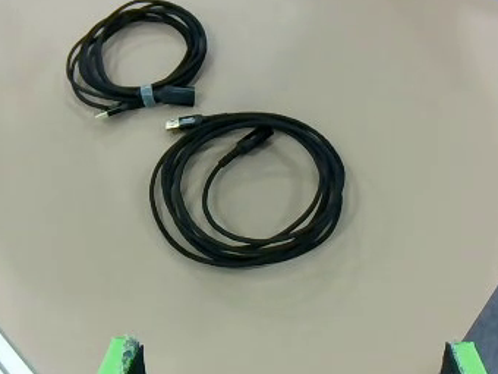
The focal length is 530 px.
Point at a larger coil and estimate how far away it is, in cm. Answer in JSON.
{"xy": [167, 203], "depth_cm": 44.9}
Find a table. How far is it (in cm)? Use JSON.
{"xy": [391, 57], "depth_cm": 51.3}
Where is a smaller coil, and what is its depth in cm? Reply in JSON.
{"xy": [85, 60], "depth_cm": 51.1}
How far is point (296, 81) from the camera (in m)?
0.51
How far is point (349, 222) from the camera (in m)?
0.45
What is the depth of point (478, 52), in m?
0.51
